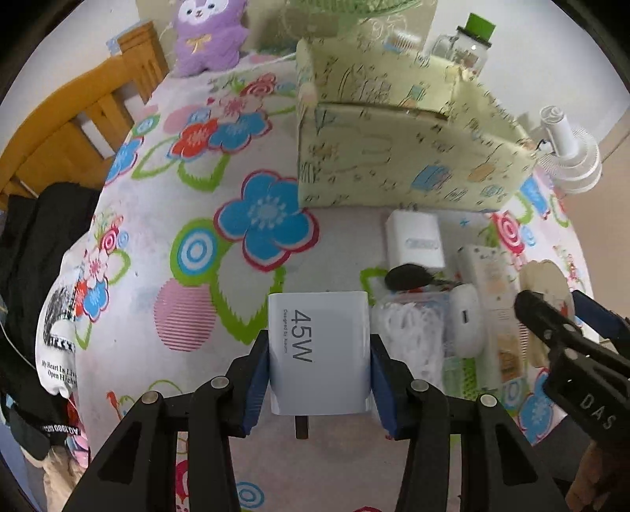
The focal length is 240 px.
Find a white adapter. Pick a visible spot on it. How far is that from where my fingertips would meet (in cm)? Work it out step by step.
Where the fingertips would meet: at (317, 337), depth ≈ 13.1 cm
White adapter: at (318, 333), depth ≈ 9.9 cm
Forward = object depth - fingertip depth = 9.9 - 13.1 = -3.2 cm
Right of the fingertips ≈ 0.1 cm
Down from the fingertips ≈ -1.0 cm
Distance = √(forward² + right² + down²) = √((-3.2)² + 0.1² + (-1.0)²) = 3.4 cm
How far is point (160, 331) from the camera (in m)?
0.157
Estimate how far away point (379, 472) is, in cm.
13.4
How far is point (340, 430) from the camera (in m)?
0.145
